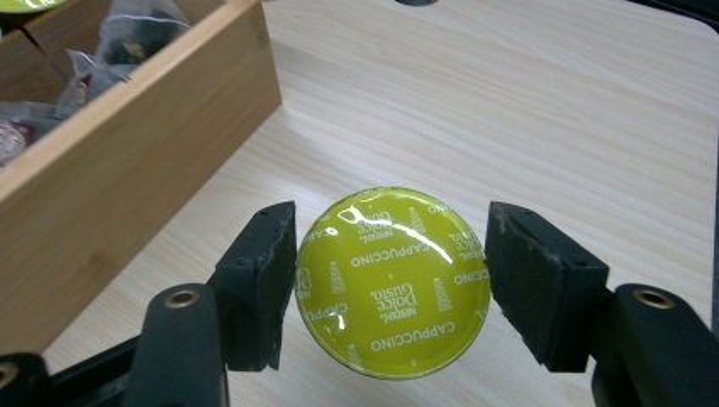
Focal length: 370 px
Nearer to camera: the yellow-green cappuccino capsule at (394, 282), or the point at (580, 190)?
The yellow-green cappuccino capsule at (394, 282)
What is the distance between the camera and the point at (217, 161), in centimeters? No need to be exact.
22 centimeters
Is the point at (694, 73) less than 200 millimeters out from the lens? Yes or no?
No
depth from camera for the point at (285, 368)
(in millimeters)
168 millimeters
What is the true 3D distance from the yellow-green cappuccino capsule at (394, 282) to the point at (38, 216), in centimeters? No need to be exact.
14 centimeters
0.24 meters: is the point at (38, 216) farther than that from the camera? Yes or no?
No
